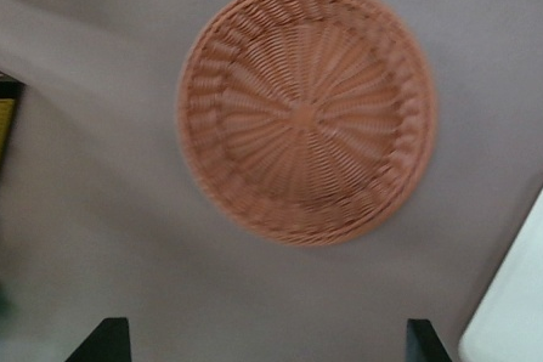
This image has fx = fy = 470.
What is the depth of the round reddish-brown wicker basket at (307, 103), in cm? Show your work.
Actual size: about 28.9 cm
Edge pixels: (190, 52), (423, 169)
Apparent size = sqrt((423 - 190)^2 + (169 - 52)^2) = 261 px
Depth = focal length * actual size / apparent size = 470 * 28.9 / 261 = 52.0 cm
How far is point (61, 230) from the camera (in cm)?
67.4
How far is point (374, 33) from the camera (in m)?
0.506
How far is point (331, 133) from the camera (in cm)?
55.6
